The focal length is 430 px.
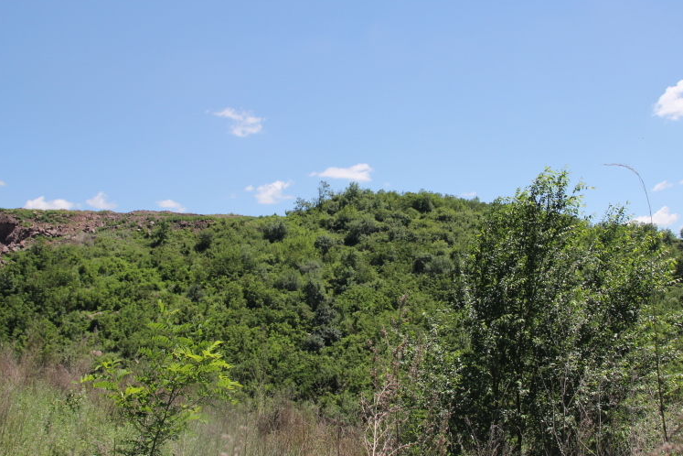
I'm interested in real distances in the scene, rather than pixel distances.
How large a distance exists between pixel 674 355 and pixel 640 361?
3018 mm

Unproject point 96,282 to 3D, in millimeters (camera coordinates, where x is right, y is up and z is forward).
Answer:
(-11810, -2608, 21793)

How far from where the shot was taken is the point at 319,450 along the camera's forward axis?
5141mm

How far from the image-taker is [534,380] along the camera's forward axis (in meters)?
7.83

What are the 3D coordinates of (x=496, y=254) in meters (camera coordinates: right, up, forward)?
(3.39, -0.56, 9.33)

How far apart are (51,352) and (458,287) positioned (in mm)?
12560

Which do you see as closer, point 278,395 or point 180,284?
point 278,395

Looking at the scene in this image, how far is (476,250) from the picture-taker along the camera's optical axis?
992cm

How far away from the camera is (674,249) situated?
1800 centimetres

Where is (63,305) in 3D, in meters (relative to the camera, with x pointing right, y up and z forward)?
(-11.97, -3.32, 19.58)

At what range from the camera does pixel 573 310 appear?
7.53 meters

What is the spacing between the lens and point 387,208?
105 feet

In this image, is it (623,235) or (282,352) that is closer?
(623,235)

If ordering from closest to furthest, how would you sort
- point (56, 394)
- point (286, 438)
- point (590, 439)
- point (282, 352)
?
point (590, 439), point (286, 438), point (56, 394), point (282, 352)

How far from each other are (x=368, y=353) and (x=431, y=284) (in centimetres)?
636

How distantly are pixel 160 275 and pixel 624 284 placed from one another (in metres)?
21.0

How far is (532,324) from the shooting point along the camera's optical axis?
8297mm

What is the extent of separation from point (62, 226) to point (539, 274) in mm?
30963

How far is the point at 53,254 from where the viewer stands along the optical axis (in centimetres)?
2363

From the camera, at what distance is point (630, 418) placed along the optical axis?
2.99 m

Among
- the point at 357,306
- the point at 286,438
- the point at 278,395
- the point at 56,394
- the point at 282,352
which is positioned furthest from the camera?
the point at 357,306

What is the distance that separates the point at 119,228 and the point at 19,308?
42.7 feet

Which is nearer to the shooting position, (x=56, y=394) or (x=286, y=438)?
(x=286, y=438)
